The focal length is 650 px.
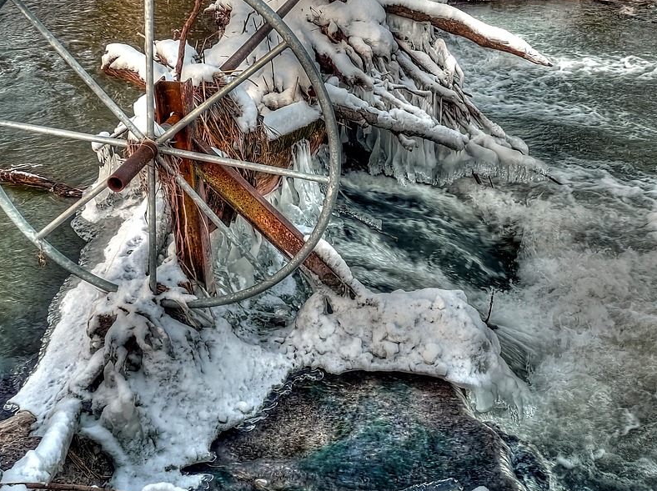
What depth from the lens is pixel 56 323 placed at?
3541 mm

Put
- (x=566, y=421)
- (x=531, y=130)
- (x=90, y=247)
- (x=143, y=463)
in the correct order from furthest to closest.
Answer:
(x=531, y=130) → (x=90, y=247) → (x=566, y=421) → (x=143, y=463)

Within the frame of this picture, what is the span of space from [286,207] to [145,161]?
81.8 inches

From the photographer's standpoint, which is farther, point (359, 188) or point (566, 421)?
point (359, 188)

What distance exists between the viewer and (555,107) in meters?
6.48

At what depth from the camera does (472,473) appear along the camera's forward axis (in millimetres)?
2810

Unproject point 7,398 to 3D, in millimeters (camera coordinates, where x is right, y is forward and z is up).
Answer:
(-1510, 3110, -719)

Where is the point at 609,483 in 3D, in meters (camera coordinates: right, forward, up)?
(1.28, 2.94, -1.08)

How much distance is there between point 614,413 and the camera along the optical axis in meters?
3.30

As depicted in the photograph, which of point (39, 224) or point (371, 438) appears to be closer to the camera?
point (371, 438)

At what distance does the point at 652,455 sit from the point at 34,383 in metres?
2.96

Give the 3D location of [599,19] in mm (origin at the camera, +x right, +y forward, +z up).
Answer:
(3589, 8460, 2988)

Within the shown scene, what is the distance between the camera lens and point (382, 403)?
3.13 m

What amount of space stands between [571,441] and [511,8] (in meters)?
7.54

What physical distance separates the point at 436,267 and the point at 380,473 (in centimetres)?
180

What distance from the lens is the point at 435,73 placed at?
499cm

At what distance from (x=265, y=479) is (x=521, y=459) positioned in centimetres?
117

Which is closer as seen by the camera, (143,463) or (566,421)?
(143,463)

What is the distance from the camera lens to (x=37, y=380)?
123 inches

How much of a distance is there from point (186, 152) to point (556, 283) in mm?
2898

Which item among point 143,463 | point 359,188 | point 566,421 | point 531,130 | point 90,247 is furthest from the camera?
point 531,130

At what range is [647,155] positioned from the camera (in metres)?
5.65

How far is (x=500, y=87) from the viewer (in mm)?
6957
